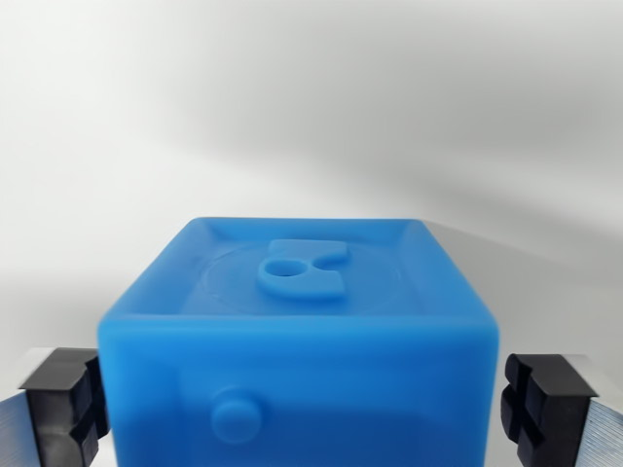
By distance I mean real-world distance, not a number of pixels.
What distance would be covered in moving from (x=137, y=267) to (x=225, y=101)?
0.044m

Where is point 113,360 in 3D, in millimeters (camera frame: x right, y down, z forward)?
(-27, 17, 66)

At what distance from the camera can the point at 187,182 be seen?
11.0cm

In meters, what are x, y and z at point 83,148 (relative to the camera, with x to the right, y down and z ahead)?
(-0.051, -0.019, 0.108)

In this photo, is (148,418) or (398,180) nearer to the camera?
(148,418)

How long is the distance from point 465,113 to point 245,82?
4.7 centimetres

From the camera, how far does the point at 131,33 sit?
0.331ft

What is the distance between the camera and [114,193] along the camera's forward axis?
11.1 cm

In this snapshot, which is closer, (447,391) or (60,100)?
(447,391)

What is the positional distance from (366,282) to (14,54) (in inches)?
3.39

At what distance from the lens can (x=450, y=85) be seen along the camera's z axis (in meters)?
0.105

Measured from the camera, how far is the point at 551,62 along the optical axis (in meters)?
0.103

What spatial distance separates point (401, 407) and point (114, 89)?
0.278ft

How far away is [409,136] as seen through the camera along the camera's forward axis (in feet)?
0.353

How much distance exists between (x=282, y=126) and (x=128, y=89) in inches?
1.30

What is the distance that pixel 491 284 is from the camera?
118mm

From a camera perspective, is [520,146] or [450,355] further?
[520,146]

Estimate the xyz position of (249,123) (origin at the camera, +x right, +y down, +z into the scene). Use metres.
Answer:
(-0.015, -0.024, 0.106)

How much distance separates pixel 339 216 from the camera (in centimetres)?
11.3

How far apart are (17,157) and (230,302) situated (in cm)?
6.8

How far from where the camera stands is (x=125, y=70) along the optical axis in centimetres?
10.3
